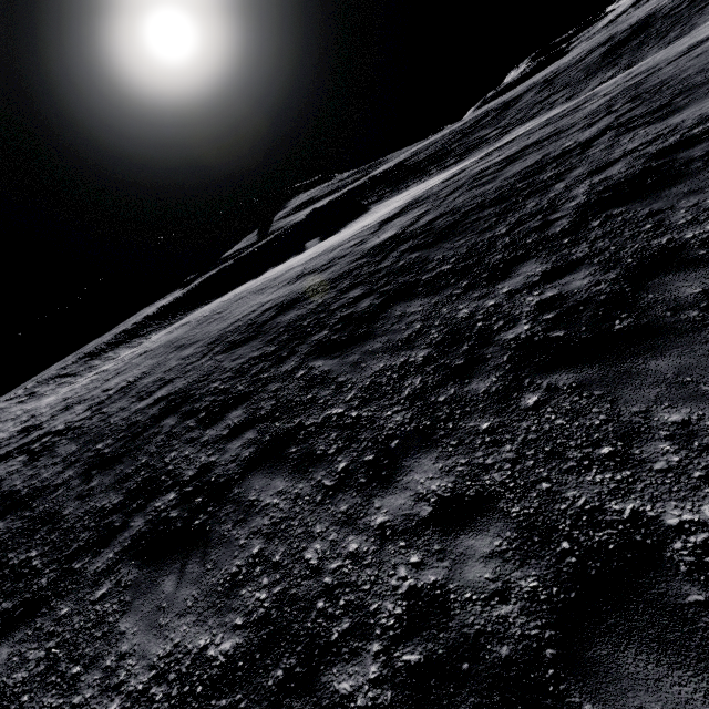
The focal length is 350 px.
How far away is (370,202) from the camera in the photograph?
29328mm

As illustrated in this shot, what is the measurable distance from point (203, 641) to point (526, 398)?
4.10 metres

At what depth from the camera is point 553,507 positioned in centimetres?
295

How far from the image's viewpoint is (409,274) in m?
8.19

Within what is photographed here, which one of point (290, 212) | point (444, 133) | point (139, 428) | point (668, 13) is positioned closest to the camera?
point (139, 428)

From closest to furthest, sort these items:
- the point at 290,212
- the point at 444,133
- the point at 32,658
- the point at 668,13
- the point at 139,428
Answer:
the point at 32,658 → the point at 139,428 → the point at 668,13 → the point at 444,133 → the point at 290,212

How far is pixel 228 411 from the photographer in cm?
691

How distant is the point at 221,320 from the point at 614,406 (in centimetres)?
1292

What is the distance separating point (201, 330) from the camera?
13898mm

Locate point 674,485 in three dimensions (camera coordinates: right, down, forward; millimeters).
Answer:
(2428, 997, 2693)

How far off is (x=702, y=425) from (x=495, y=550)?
1.99 metres

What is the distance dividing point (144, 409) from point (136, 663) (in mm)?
6562

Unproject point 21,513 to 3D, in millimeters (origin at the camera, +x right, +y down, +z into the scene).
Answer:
(-7021, 3353, 7477)

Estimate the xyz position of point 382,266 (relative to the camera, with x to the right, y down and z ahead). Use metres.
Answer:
(0.75, -2.35, 9.46)

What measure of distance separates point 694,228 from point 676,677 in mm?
5261

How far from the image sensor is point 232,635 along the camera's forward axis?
334 centimetres

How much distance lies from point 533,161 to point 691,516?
36.4 ft

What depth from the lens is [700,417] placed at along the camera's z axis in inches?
117

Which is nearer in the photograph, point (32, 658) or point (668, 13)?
point (32, 658)

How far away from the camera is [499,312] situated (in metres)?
5.38

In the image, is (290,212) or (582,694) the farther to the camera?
(290,212)

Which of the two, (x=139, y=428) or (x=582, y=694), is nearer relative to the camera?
(x=582, y=694)

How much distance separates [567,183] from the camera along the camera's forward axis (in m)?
7.96
